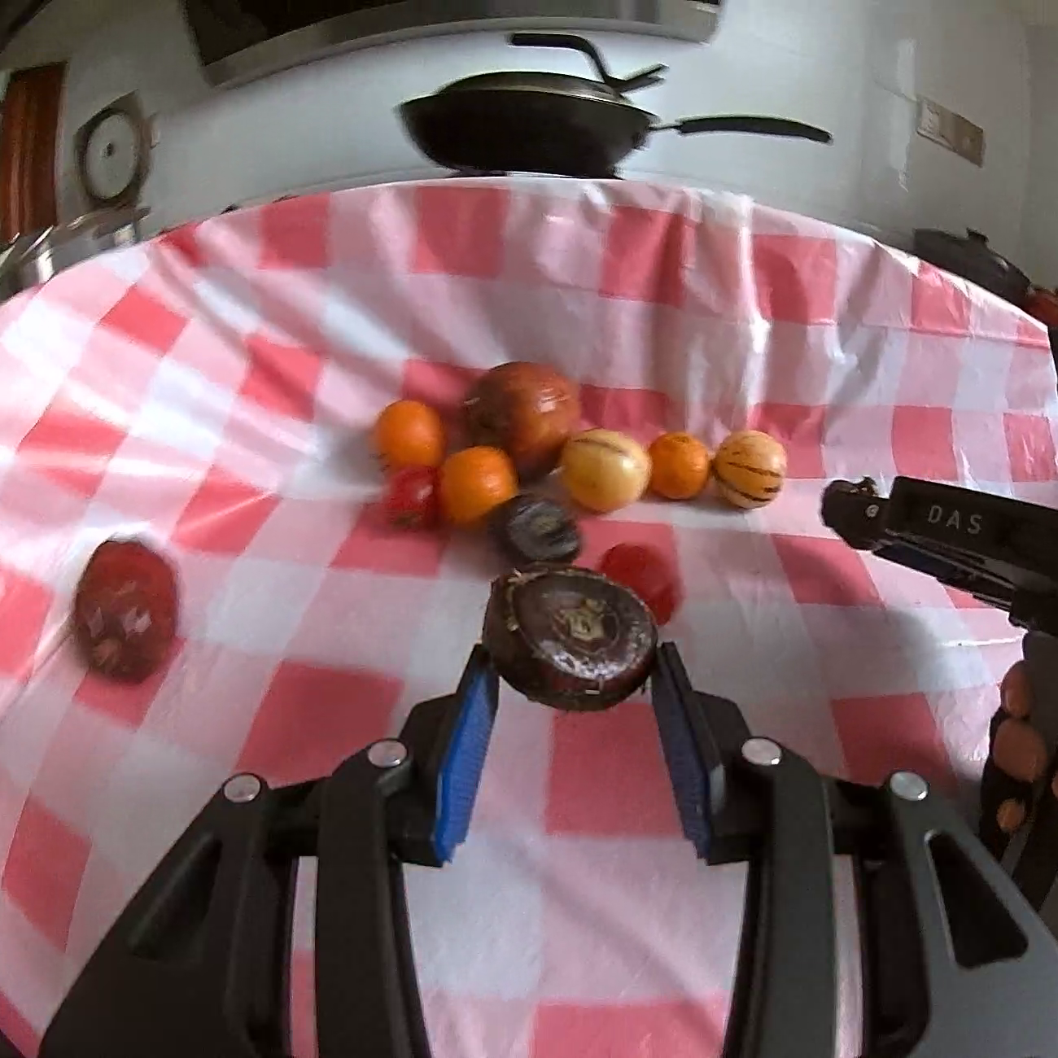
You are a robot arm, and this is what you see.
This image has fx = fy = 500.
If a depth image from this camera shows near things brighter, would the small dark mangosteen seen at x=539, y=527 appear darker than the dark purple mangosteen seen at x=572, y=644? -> Yes
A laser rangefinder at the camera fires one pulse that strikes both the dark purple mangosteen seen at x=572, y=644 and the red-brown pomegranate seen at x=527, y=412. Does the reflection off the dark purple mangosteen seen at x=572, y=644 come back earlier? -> Yes
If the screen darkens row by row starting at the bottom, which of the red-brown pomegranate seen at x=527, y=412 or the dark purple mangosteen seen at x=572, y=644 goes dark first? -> The dark purple mangosteen
